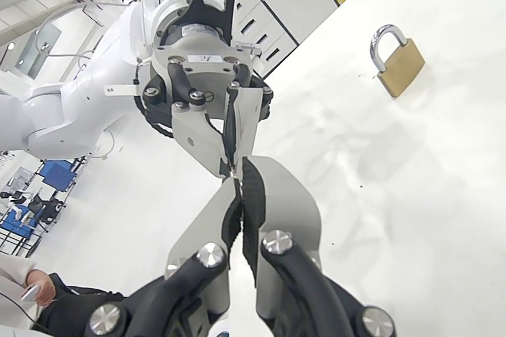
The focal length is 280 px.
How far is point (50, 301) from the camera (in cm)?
101.3
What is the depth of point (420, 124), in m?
0.24
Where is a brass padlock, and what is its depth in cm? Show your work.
Pixel: (405, 63)
Opposite edges: (378, 69), (415, 45)
Apparent size = sqrt((415 - 378)^2 + (69 - 45)^2) = 44 px
Actual size: about 4.2 cm
Distance from the camera = focal length * actual size / apparent size = 280 * 4.2 / 44 = 26.7 cm
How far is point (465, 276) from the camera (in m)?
0.16
